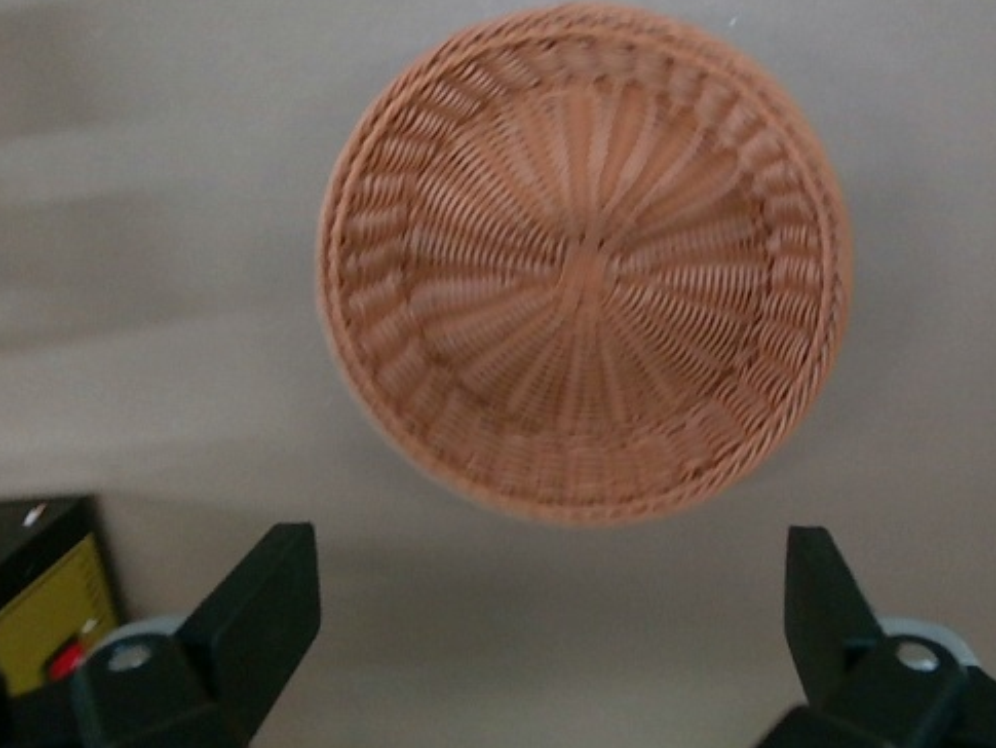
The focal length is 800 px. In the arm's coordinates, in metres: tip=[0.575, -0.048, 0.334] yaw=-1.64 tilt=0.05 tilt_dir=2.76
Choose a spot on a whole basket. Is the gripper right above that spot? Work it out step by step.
Whole basket: at (582, 264)
Where the gripper would land: (602, 255)
Error right in the image: about -0.013 m
Error up in the image: about -0.005 m
Image right, in the arm's axes = (cos(yaw), sin(yaw)) = (cos(-1.64), sin(-1.64)) = (-0.069, -0.998)
Image up, in the arm's axes = (-sin(yaw), cos(yaw)) = (0.998, -0.069)
Move = error right * image right + error up * image up = -0.013 * (-0.069, -0.998) + (-0.005) * (0.998, -0.069) = (-0.004, 0.013) m
Target = tip + move = (0.575, -0.048) + (-0.004, 0.013) = (0.571, -0.035) m
Length of the move = sqrt((-0.004)^2 + 0.013^2) = 0.014 m
Lined up (within 0.02 m)? 0.014 < 0.02, so yes
